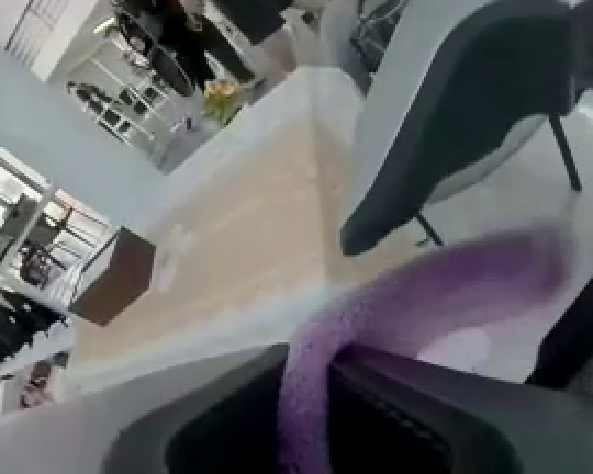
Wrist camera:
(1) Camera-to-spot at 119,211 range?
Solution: 53.9 in.
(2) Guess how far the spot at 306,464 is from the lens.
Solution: 3.6 in.
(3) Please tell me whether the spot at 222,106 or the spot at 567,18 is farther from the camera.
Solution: The spot at 222,106.
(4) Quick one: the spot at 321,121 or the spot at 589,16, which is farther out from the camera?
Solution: The spot at 321,121.
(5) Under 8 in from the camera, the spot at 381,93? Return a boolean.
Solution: True
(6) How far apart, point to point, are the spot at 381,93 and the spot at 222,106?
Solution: 24.1 in.
